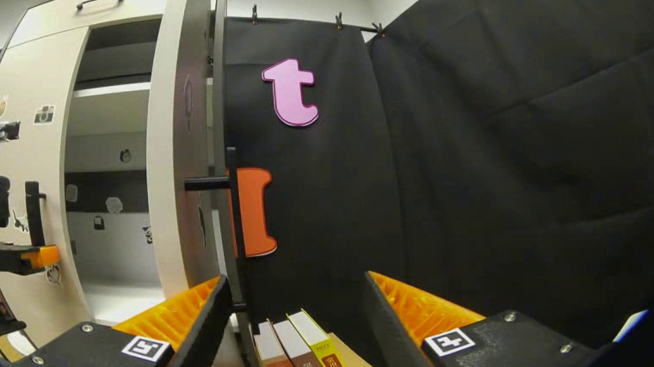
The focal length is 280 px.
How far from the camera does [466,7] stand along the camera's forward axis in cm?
57.1

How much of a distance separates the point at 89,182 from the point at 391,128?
0.983 meters

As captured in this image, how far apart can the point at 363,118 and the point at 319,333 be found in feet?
2.505

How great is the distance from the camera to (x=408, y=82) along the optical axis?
0.866 metres

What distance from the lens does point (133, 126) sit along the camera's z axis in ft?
1.721

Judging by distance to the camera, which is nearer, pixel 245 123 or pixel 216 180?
pixel 216 180

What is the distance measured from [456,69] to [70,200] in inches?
44.95

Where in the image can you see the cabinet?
[39, 173]

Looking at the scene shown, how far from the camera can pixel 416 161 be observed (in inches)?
34.05

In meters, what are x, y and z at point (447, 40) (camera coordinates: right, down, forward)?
(0.386, -0.473, 0.677)

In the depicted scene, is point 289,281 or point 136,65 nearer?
point 136,65

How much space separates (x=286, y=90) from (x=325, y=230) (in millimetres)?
527

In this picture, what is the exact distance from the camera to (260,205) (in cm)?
81.4

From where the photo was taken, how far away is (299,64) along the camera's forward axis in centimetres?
88.4

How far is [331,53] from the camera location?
3.049ft

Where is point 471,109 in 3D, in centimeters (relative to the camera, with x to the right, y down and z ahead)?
(40.3, -21.2, 65.3)

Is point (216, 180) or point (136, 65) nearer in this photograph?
point (216, 180)

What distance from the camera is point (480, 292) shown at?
622 mm
